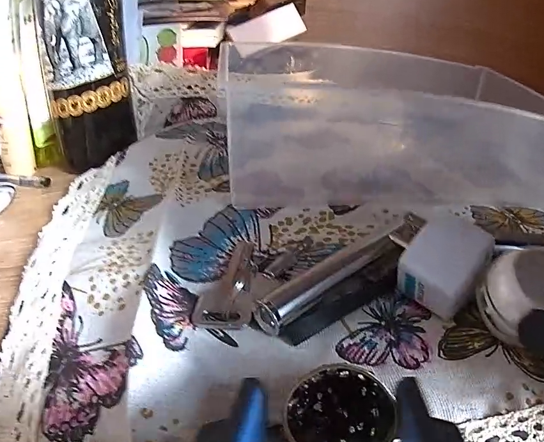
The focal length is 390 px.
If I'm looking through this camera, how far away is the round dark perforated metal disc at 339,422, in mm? 101 mm
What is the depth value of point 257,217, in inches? 8.5 in
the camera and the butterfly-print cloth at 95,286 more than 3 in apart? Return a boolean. true
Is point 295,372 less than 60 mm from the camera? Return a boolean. false
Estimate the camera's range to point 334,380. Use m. 0.102 m
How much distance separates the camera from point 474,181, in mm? 228 mm
